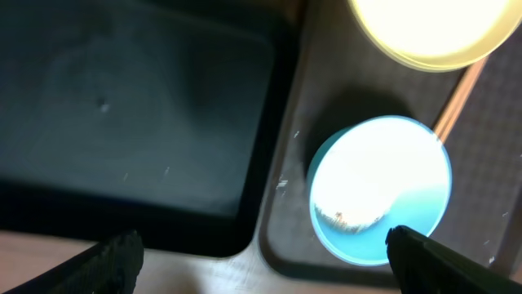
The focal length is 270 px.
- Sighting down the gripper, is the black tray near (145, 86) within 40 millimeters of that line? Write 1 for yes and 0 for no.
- 0
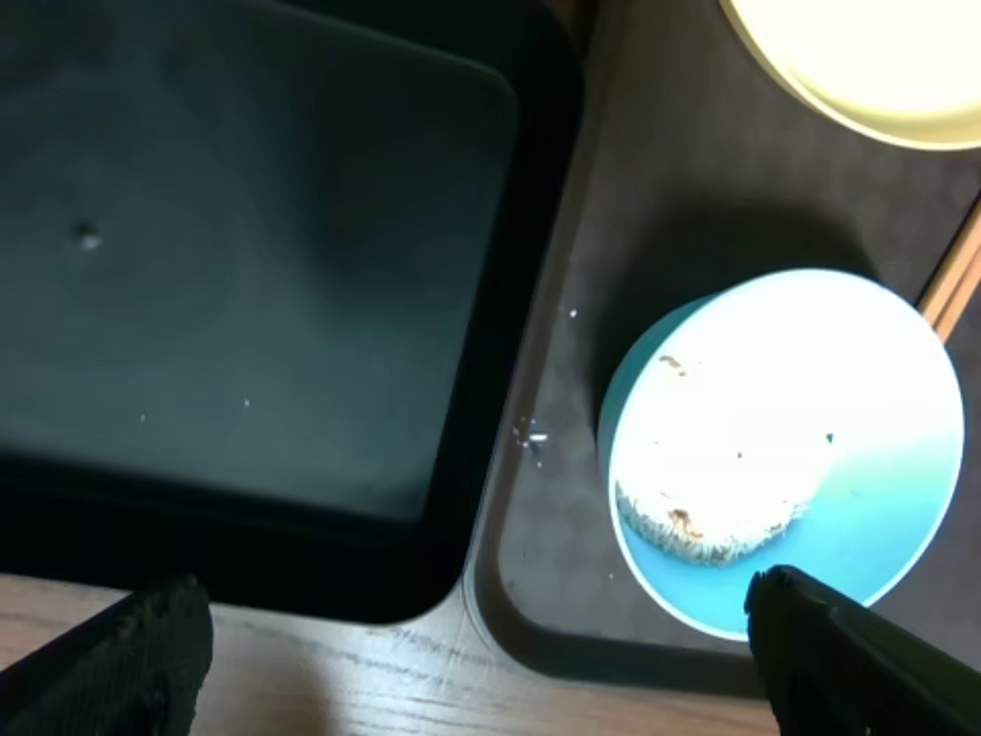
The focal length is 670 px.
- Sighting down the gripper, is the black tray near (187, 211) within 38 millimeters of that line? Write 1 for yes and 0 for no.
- 0
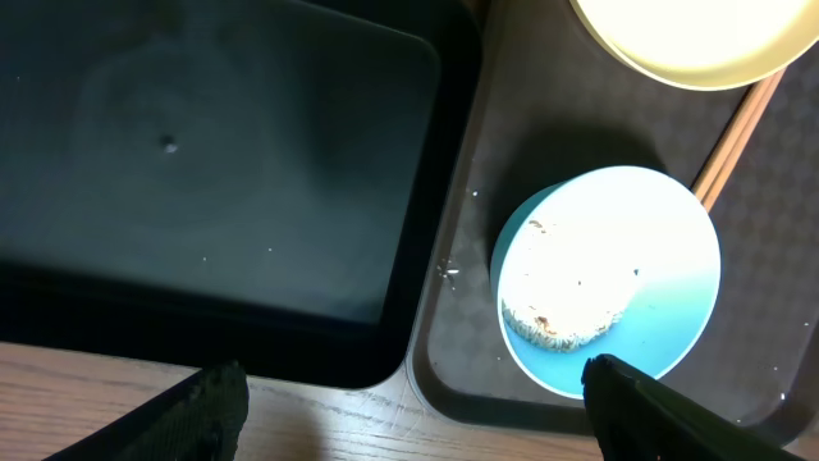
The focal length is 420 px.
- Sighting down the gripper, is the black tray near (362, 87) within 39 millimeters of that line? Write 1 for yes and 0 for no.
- 0
